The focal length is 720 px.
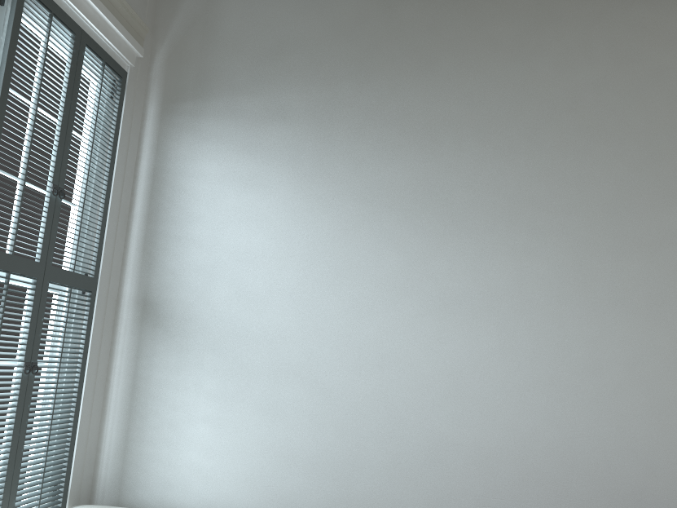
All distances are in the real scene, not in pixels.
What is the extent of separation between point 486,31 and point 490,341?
146 centimetres

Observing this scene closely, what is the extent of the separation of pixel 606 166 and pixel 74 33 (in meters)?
2.32

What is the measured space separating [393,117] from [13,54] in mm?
1636

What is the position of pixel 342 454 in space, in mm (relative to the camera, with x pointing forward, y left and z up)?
(3160, -18, -869)

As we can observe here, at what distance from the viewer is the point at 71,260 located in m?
3.10

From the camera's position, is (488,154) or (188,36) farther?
(188,36)

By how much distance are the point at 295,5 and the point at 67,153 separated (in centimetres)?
137

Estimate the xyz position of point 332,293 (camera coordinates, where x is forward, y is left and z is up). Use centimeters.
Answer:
(328, 3, -18)

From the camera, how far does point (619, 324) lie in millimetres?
3086

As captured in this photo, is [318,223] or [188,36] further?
[188,36]

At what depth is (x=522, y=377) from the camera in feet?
10.2

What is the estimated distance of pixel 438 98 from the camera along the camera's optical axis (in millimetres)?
3367

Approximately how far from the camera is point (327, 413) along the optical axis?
320 cm

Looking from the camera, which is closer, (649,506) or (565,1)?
(649,506)

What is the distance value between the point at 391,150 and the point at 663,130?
1.23 m

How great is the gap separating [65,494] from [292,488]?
936 millimetres

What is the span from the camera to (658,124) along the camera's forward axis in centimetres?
320

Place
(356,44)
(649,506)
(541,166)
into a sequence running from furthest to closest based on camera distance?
1. (356,44)
2. (541,166)
3. (649,506)

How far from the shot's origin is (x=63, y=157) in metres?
2.84

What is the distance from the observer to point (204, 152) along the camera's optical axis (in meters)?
3.48

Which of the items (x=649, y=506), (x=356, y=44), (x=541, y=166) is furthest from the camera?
(x=356, y=44)

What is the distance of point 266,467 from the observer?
3.20m

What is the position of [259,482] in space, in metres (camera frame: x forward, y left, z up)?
(3.19, 0.34, -0.99)
